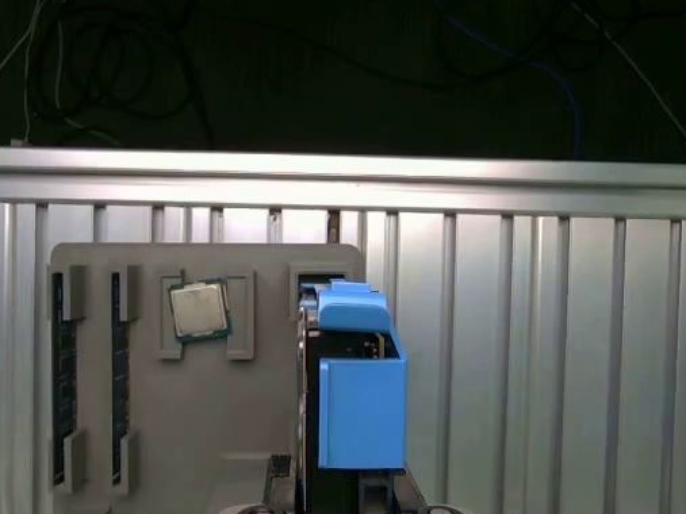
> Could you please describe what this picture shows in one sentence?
A gripper with a bright blue part is positioned over a grey fixture tray holding a square silver processor chip and two dark upright strips, on a ribbed metal surface with loose cables in the dark area behind it.
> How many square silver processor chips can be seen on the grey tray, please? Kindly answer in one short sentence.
There is one square silver processor chip on the tray.
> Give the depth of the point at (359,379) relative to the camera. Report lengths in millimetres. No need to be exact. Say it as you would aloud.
One hundred seventeen millimetres.
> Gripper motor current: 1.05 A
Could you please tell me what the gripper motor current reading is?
It is 1.05 A.
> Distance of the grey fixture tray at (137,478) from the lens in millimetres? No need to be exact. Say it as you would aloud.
Three hundred forty-six millimetres.
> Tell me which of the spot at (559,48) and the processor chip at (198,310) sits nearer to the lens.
The processor chip at (198,310).
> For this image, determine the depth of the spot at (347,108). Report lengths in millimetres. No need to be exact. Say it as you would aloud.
One thousand one hundred ninety-one millimetres.
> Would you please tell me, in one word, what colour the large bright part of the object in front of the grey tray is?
Blue
